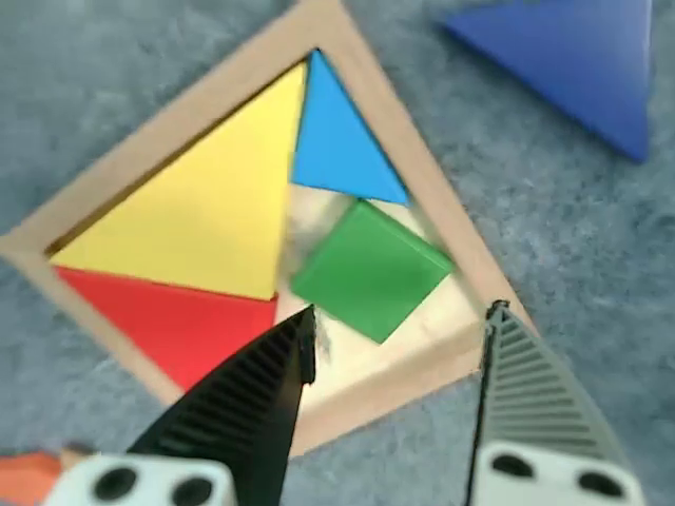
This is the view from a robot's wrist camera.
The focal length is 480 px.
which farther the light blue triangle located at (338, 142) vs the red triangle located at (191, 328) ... The red triangle.
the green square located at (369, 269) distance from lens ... 140 millimetres.
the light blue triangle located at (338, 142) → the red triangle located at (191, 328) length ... 75 millimetres.
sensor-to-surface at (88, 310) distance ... 152 millimetres.
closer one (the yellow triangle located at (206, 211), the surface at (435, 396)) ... The yellow triangle located at (206, 211).
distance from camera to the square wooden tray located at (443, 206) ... 134 millimetres.
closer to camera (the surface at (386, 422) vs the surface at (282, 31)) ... The surface at (282, 31).
